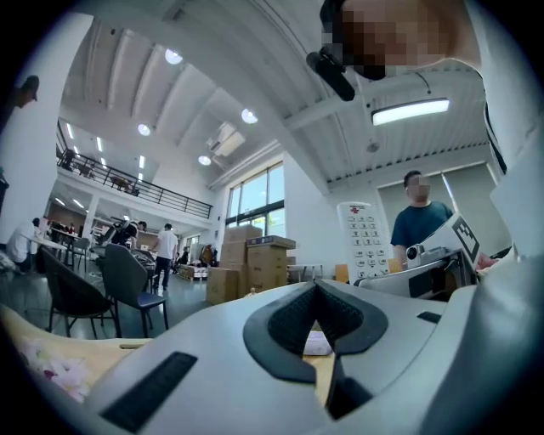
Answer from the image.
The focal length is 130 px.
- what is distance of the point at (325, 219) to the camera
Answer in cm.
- The depth is 299 centimetres.
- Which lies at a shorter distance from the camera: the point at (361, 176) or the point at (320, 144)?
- The point at (320, 144) is in front.
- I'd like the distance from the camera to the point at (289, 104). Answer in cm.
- 131 centimetres, roughly.
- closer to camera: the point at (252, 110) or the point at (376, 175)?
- the point at (252, 110)
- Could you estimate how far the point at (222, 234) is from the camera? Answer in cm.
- I'd say 536 centimetres.
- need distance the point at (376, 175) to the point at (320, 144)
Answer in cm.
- roughly 163 centimetres
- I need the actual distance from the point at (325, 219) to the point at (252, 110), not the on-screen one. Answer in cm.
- Best guess: 265 centimetres.
